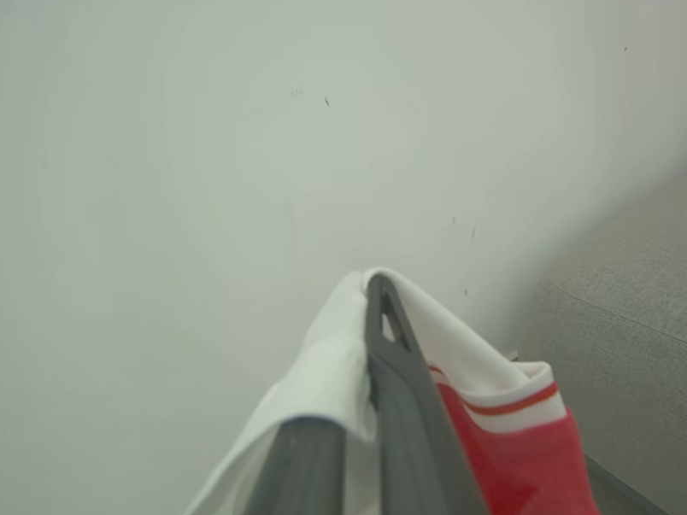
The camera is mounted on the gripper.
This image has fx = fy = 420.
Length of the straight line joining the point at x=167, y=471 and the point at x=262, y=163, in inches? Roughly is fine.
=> 16 in
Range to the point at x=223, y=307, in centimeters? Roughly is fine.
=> 49 cm
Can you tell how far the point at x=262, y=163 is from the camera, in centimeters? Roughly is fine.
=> 47 cm
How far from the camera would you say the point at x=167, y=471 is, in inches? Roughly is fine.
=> 20 in
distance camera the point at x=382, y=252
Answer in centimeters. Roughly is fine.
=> 57 cm
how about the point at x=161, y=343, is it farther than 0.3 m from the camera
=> Yes
